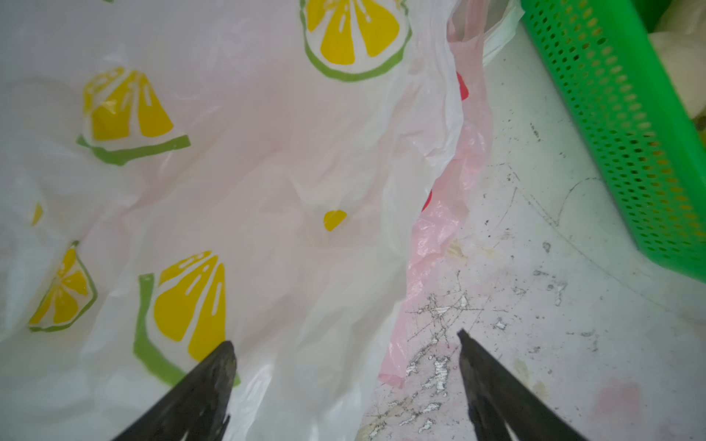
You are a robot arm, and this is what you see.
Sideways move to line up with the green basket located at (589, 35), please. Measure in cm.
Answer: 18 centimeters to the right
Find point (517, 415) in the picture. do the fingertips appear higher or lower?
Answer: higher
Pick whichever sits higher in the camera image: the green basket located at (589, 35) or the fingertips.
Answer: the green basket located at (589, 35)
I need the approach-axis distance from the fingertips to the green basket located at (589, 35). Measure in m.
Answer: 0.15 meters
